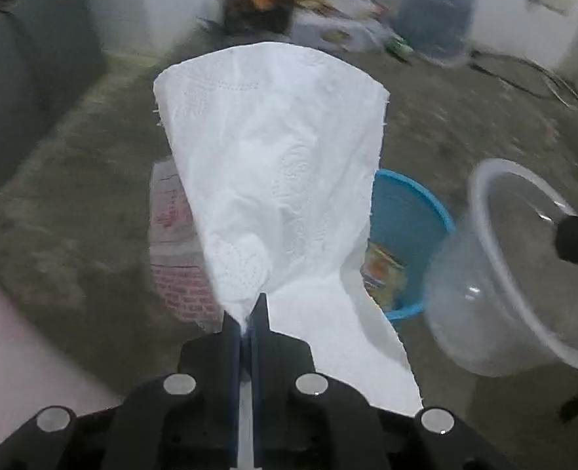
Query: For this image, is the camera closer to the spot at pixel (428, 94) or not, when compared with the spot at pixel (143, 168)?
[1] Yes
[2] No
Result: [2] No
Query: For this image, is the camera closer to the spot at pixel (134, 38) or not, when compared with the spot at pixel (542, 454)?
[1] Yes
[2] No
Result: [2] No
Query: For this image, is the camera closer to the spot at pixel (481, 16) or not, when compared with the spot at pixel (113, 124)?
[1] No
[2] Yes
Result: [1] No
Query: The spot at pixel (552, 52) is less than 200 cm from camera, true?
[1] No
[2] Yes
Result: [2] Yes
